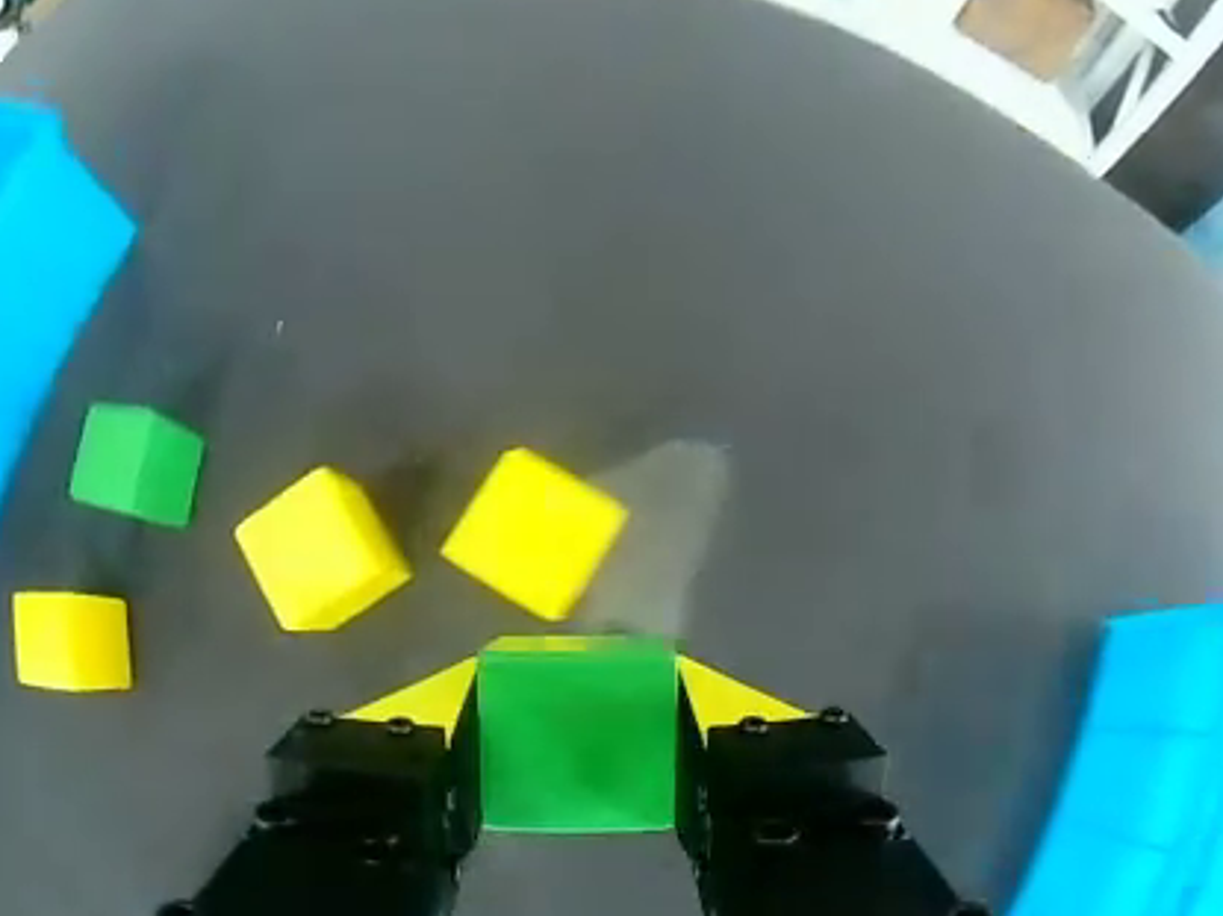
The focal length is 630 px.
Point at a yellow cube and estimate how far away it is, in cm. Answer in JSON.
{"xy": [537, 528], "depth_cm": 13.8}
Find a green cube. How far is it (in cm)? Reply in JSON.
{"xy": [139, 460], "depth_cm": 14.3}
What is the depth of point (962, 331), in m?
0.184
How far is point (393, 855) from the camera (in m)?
0.064
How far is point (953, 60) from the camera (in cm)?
99.5
